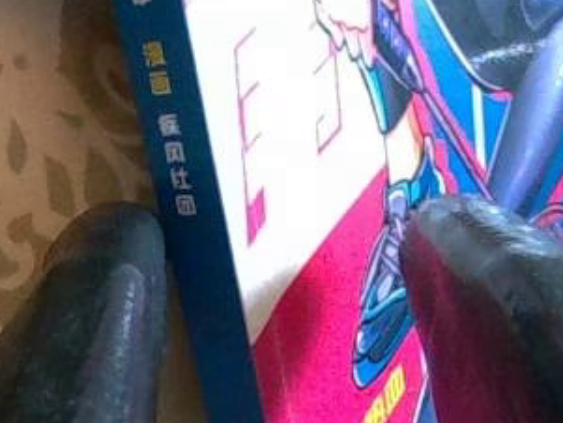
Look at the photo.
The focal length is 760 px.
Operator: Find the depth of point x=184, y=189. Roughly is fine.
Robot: around 10 cm
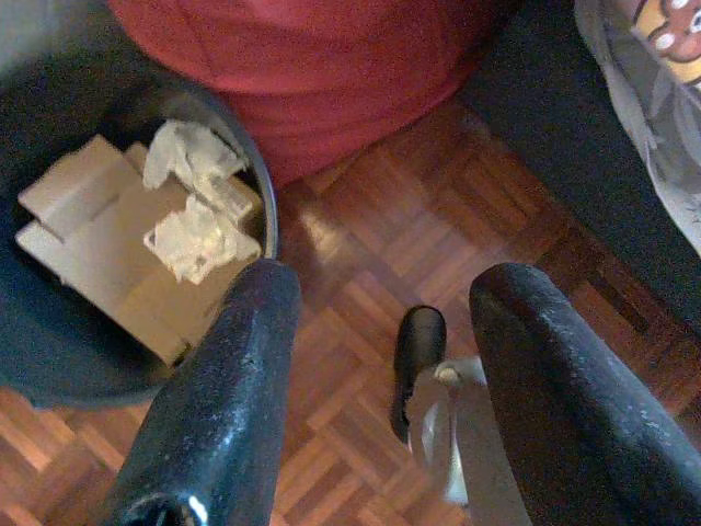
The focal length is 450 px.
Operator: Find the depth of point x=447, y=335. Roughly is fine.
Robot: around 66 cm
